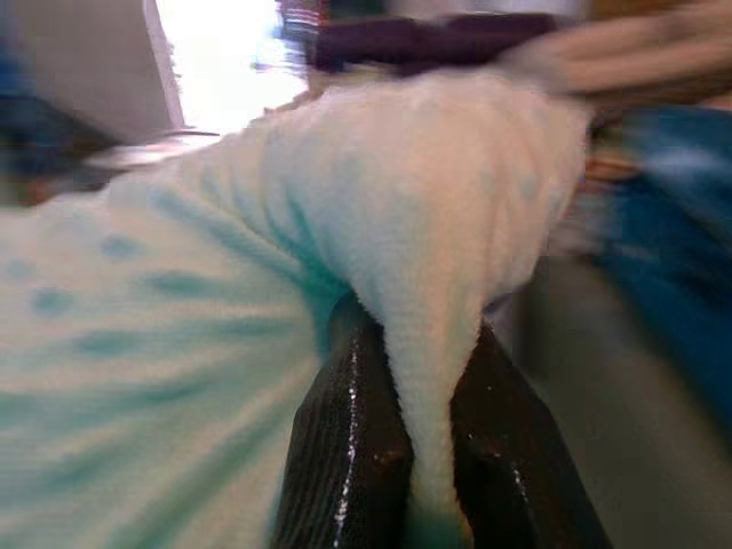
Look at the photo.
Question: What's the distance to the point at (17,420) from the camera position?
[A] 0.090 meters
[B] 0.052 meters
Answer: [A]

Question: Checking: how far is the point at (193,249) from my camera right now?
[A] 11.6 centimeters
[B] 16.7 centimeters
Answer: [A]

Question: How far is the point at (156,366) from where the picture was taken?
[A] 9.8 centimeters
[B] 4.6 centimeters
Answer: [A]

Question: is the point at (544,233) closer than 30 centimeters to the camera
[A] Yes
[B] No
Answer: [A]

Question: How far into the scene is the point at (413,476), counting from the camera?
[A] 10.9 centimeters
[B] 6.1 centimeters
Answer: [B]

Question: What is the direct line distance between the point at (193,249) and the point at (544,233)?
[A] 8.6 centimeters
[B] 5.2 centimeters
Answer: [A]

